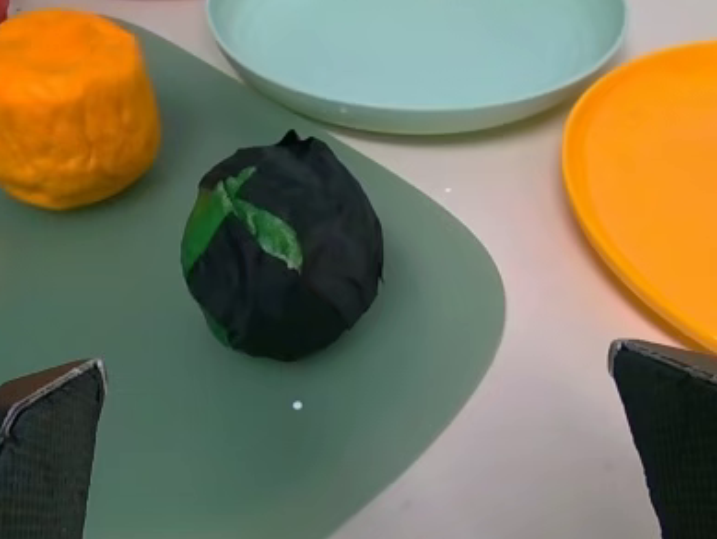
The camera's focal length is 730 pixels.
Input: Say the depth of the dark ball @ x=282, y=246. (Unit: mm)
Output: 190mm
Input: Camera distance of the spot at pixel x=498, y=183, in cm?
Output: 29.1cm
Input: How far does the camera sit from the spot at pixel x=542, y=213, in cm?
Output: 28.0cm
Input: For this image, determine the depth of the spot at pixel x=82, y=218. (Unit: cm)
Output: 26.6cm
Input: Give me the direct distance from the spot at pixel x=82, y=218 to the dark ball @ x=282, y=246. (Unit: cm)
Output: 11.3cm
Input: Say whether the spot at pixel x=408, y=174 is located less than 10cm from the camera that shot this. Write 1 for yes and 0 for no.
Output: 0
